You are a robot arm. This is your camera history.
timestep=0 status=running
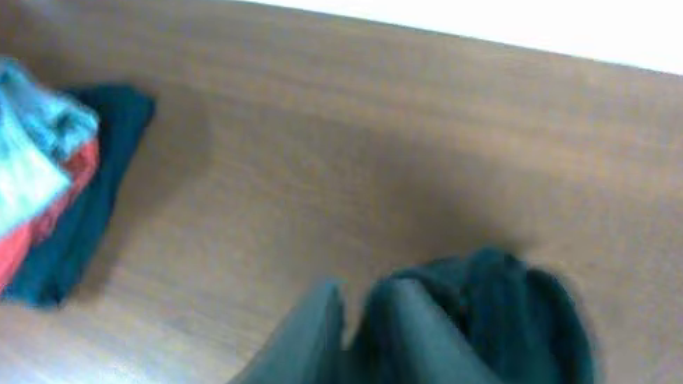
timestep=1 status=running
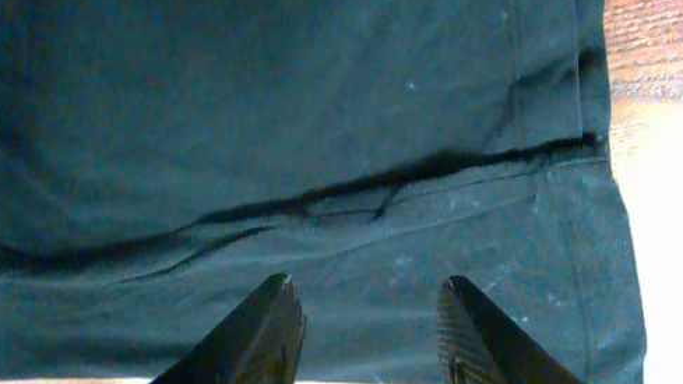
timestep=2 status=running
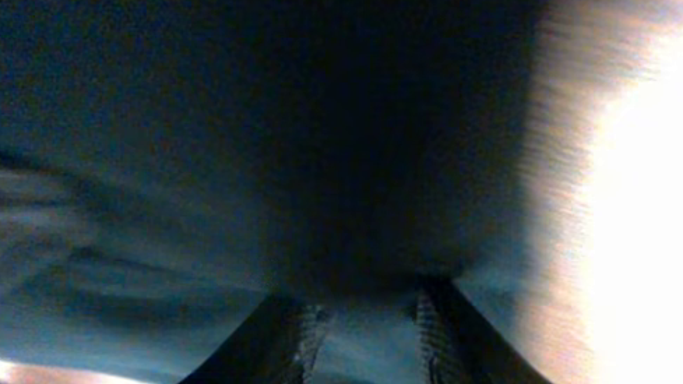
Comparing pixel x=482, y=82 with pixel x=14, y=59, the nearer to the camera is pixel x=482, y=82.
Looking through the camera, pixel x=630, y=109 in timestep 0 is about 44.2 centimetres away.
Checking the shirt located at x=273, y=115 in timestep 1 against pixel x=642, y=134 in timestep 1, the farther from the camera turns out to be the shirt located at x=273, y=115 in timestep 1.
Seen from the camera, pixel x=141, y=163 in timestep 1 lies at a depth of 26.0 centimetres.
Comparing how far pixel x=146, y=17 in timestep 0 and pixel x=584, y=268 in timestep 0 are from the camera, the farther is pixel x=146, y=17 in timestep 0.
